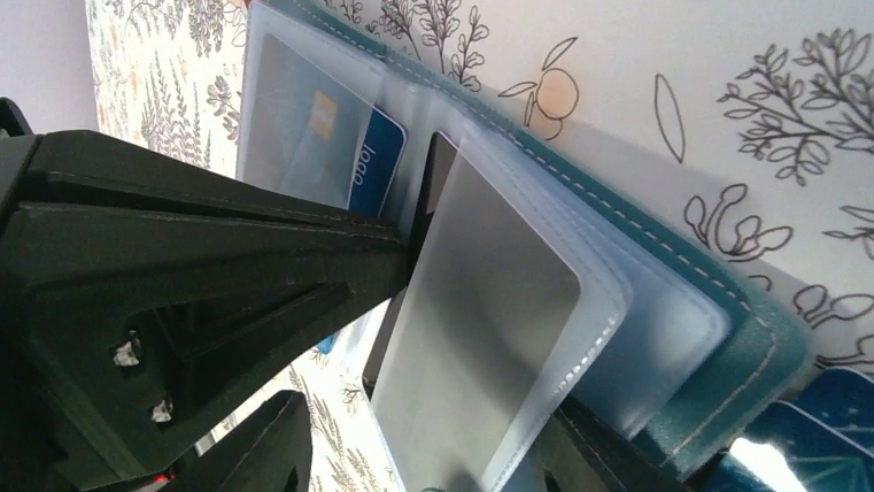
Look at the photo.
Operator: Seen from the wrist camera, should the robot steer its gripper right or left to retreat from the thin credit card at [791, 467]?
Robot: left
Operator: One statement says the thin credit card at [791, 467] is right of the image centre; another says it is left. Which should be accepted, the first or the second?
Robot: the first
